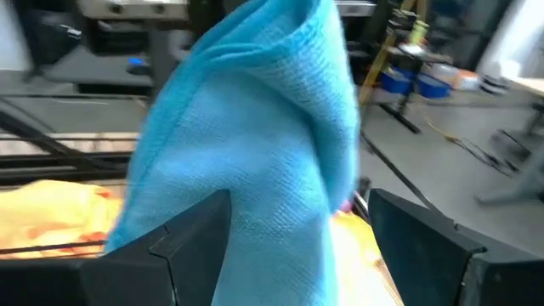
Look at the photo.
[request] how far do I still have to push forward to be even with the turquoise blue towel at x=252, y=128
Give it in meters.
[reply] 0.009
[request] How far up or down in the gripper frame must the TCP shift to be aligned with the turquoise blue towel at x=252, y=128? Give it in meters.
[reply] 0.027 up
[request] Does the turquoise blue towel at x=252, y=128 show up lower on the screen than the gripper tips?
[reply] no
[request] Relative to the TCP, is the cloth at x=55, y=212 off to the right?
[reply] no
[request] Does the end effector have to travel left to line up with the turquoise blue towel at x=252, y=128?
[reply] yes
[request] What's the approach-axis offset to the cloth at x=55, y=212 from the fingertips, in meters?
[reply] 0.181
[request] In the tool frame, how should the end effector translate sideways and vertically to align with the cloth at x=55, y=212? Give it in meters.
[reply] 0.271 left and 0.123 down
